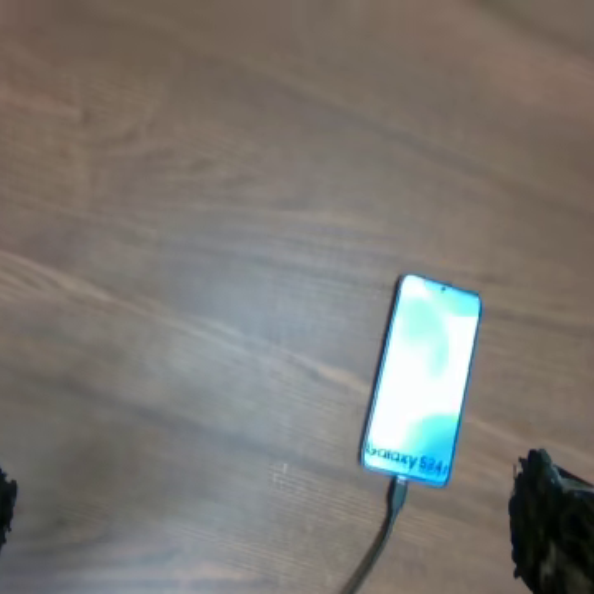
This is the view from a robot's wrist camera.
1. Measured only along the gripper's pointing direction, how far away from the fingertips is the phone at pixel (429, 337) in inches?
12.0 in
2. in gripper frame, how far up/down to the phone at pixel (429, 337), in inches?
5.8 in down
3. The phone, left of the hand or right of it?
right
